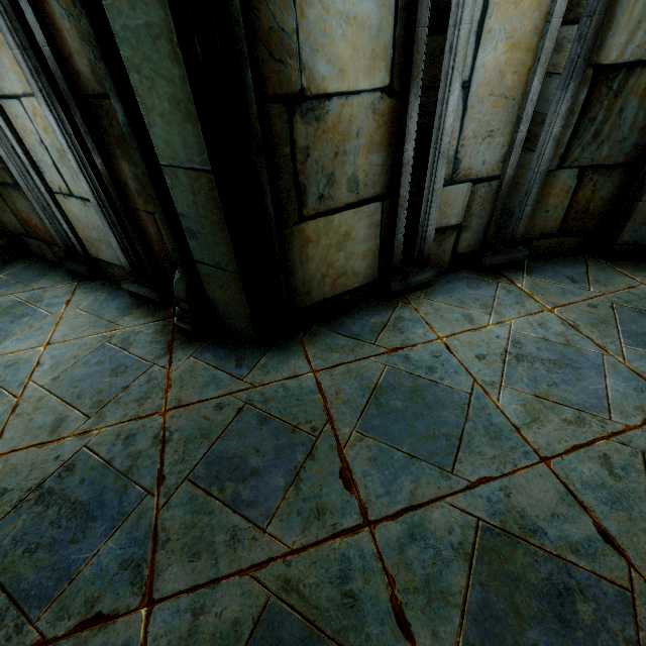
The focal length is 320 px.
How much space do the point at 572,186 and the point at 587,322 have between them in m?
1.14

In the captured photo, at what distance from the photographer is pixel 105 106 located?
5.88ft

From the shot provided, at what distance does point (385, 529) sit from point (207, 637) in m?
0.78

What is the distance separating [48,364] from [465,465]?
2.81m

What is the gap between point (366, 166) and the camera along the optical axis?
6.53 ft

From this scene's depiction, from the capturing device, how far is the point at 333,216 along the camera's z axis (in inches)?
81.5

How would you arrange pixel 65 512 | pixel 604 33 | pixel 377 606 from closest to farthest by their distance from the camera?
pixel 377 606
pixel 65 512
pixel 604 33

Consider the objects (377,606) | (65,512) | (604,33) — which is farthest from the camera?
(604,33)

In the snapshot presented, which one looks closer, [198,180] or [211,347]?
[198,180]

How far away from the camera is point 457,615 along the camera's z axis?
3.97 ft

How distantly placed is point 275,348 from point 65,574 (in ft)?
4.92

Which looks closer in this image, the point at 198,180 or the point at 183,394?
the point at 198,180

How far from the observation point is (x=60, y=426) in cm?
193

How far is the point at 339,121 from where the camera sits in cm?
175

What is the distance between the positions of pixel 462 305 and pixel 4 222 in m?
4.80

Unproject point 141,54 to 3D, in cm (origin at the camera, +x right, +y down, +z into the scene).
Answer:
(-76, -113, 135)

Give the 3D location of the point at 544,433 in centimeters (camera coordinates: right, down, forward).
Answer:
(119, 59, 173)

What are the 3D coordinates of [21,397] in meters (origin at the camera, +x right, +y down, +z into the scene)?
(-1.97, 0.49, 2.11)

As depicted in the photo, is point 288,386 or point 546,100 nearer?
point 288,386

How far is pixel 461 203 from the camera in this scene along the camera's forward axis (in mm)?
2498

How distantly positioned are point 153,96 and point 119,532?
1989 mm

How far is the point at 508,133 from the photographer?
2.25 metres

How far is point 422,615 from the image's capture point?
1.21 meters
